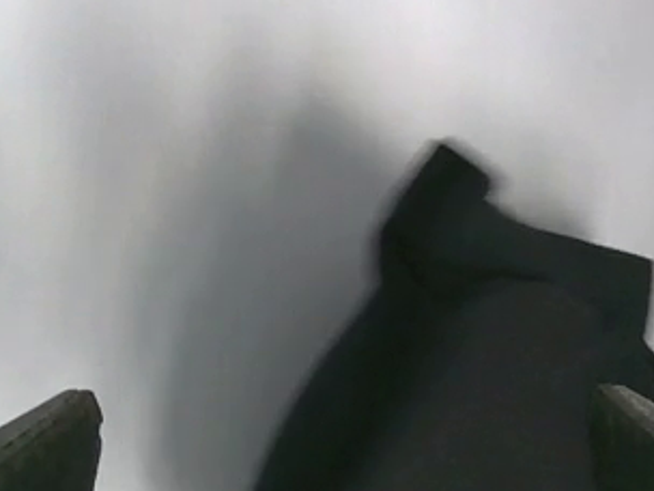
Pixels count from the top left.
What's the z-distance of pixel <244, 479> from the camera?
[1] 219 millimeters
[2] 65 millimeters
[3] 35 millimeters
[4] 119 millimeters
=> [1] 219 millimeters
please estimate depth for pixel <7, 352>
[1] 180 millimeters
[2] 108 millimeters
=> [1] 180 millimeters
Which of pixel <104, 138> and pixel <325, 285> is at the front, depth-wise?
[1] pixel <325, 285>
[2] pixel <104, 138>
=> [2] pixel <104, 138>
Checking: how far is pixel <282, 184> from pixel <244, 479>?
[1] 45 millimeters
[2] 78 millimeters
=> [2] 78 millimeters
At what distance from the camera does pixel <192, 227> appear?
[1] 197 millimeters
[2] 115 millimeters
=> [1] 197 millimeters
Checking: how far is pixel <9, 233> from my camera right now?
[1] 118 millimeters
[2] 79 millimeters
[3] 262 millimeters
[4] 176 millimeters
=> [4] 176 millimeters
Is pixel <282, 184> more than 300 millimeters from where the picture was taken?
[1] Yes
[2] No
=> [2] No
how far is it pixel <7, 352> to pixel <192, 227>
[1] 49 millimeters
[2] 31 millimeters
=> [1] 49 millimeters
